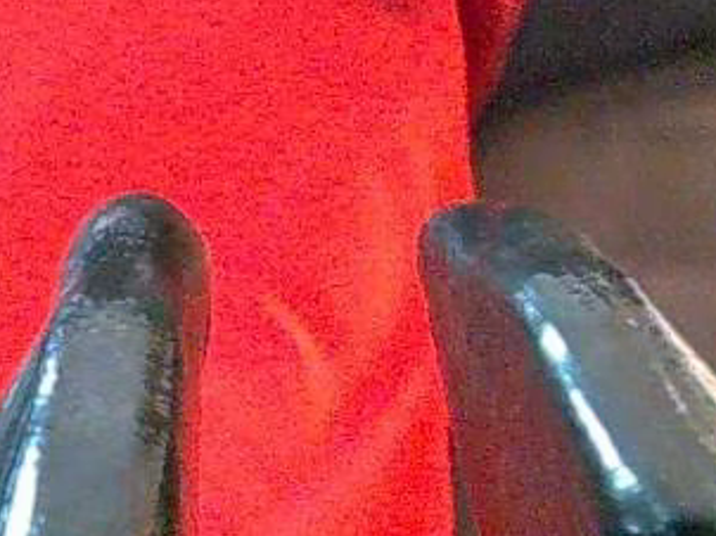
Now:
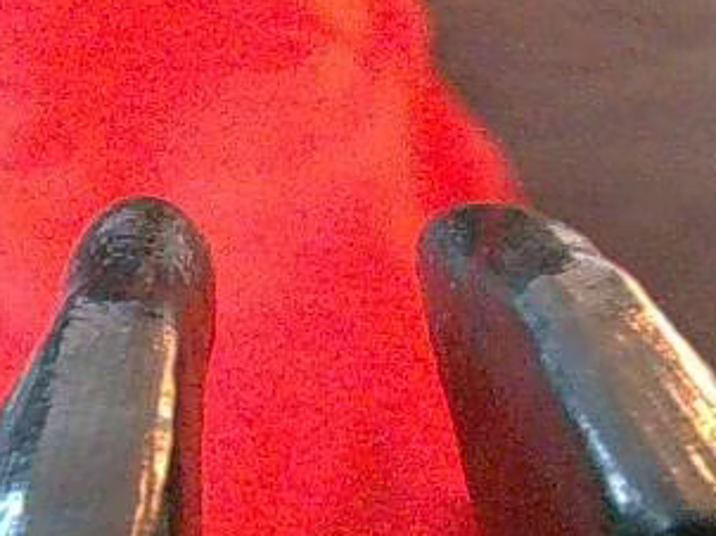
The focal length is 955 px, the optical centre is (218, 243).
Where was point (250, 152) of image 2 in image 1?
hidden
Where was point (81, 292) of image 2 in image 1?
on the gripper
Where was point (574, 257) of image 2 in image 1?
on the gripper
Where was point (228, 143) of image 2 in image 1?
hidden
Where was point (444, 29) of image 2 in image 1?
hidden
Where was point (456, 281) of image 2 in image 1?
on the gripper
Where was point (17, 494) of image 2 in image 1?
on the gripper
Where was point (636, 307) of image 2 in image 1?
on the gripper
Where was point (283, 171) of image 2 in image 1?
out of view
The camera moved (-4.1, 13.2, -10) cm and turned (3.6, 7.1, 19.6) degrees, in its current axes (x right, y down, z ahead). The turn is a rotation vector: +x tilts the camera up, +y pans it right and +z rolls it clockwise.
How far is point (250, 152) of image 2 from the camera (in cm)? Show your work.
Same point in image 1: hidden, so can't triangulate
Depth ≈ 36.1 cm
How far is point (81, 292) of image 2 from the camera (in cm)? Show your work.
Same point in image 1: it moves with the camera, so can't triangulate
Depth ≈ 7.6 cm
